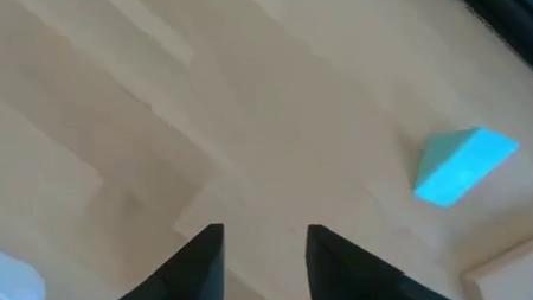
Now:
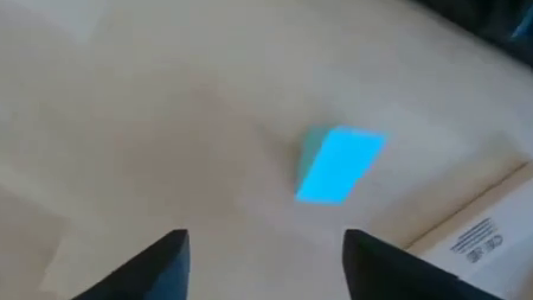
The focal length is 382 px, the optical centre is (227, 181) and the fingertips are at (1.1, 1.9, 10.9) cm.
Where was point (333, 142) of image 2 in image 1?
[477, 139]
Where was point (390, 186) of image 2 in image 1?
[490, 200]
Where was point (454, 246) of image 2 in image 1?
out of view
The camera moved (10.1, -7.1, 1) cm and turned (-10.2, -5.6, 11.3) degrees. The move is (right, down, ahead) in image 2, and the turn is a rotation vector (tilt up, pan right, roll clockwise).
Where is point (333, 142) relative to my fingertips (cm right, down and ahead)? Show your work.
Same point in image 1: (477, 139)
Lens distortion: small
With the camera's turn undone = (477, 139) rotated by (10.2, 5.6, -11.3) degrees = (527, 3)
Parallax in x = 527 - 333 = 194 px
Pixels from centre = 527 - 227 = 300 px
Depth = (focal length * move right - pixels from centre * move ahead) / parallax = (382 * 10.1 - 300 * 1) / 194 = (3858.2 - 300) / 194 = 3558.2 / 194 = 18.3 cm
Right of the camera = (x - centre x) * depth / focal length = (333 - 227) * 18.3 / 382 = 5.1 cm
Down from the camera = (y - centre y) * depth / focal length = (142 - 181) * 18.3 / 382 = -1.9 cm
Offset = (right, down, depth) - fingertips = (5.1, -1.9, 18.3) - (1.1, 1.9, 10.9) = (4.0, -3.8, 7.4) cm
Between the fingers? no
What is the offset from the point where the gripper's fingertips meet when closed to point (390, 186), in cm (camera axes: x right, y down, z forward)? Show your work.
Same point in image 1: (490, 200)
Lens distortion: small
With the camera's turn undone = (490, 200) rotated by (10.2, 5.6, -11.3) degrees = (547, 70)
Parallax in x = 547 - 390 = 157 px
Pixels from centre = 547 - 227 = 320 px
Depth = (focal length * move right - pixels from centre * move ahead) / parallax = (382 * 10.1 - 320 * 1) / 157 = (3858.2 - 320) / 157 = 3538.2 / 157 = 22.5 cm
Right of the camera = (x - centre x) * depth / focal length = (390 - 227) * 22.5 / 382 = 9.6 cm
Down from the camera = (y - centre y) * depth / focal length = (186 - 181) * 22.5 / 382 = 0.3 cm
Offset = (right, down, depth) - fingertips = (9.6, 0.3, 22.5) - (1.1, 1.9, 10.9) = (8.5, -1.6, 11.6) cm
Between the fingers? no
